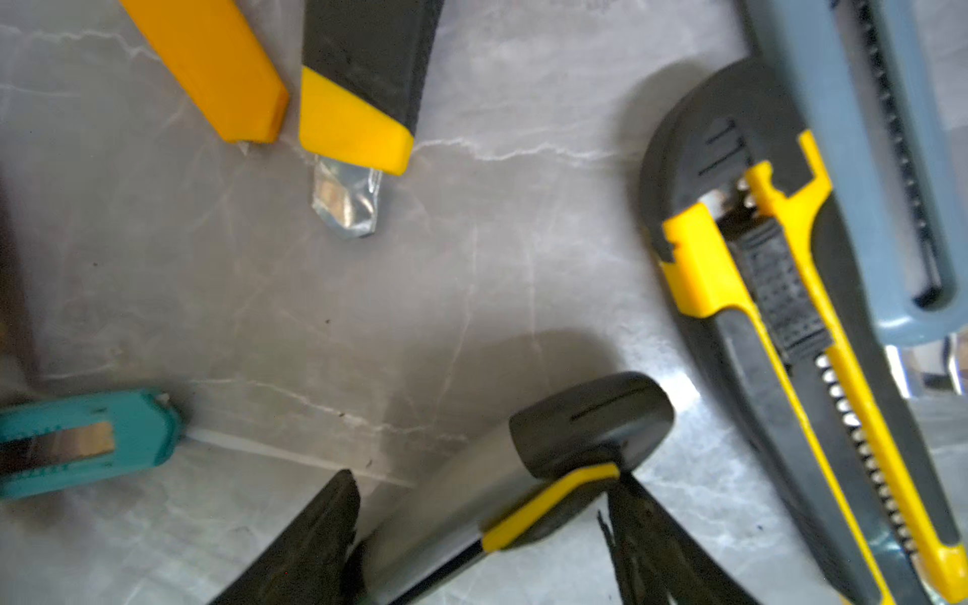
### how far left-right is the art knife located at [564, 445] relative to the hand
18 millimeters to the right or so.

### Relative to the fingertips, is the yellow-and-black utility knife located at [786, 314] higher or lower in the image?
The yellow-and-black utility knife located at [786, 314] is higher in the image.

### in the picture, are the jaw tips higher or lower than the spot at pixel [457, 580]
The jaw tips are higher in the picture.

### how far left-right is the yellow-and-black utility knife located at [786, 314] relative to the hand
65 millimeters to the right or so.

